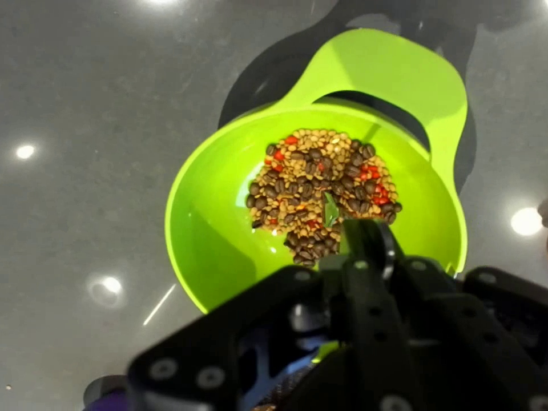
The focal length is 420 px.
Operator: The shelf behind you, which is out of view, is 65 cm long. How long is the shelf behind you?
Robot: The shelf behind you is 65 cm long.
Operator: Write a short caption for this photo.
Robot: A black gripper reaches over a bright green container holding a mix of coffee beans, small tan grains and red bits on a shiny grey surface.
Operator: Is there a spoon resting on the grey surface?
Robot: No, there is no spoon to be seen on the grey surface.
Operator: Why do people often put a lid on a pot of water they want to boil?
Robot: A lid keeps the heat and steam in, so the water boils faster.
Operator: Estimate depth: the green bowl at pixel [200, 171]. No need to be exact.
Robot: 11 inches
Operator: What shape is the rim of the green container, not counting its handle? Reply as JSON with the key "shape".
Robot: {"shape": "round"}
